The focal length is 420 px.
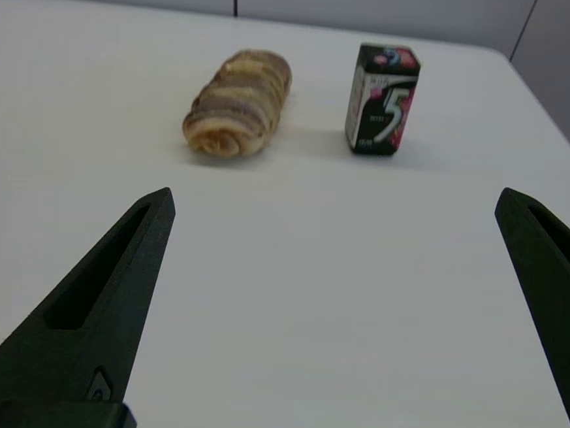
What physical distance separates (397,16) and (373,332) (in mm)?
511

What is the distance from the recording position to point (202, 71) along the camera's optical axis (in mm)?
469

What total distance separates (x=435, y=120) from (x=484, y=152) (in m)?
0.063

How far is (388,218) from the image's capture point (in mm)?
306

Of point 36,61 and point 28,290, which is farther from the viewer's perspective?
point 36,61

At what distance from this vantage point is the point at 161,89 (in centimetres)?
43.0

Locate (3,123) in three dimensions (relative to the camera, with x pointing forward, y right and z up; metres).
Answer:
(0.361, -0.238, 0.077)

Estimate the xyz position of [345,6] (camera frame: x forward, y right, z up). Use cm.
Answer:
(58.5, 8.5, 28.7)

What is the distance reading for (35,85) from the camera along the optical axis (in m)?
0.415

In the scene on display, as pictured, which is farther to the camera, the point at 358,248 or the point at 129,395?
the point at 358,248

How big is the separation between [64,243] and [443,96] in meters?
0.407

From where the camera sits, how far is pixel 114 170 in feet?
1.063

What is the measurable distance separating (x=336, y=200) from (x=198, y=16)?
0.413 meters

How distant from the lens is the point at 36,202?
29.0 cm

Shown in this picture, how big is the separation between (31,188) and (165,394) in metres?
0.191

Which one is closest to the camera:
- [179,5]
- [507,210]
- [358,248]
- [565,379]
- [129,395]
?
[565,379]

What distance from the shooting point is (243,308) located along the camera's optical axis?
23.6cm

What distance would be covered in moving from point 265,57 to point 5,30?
0.341 metres

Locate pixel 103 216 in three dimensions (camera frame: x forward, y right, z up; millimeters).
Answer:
(284, -121, -2)

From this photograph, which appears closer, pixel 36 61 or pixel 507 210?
pixel 507 210

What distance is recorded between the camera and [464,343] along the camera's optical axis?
22.9 centimetres

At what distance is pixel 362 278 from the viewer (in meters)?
0.260

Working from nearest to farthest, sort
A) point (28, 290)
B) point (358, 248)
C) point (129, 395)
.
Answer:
1. point (129, 395)
2. point (28, 290)
3. point (358, 248)
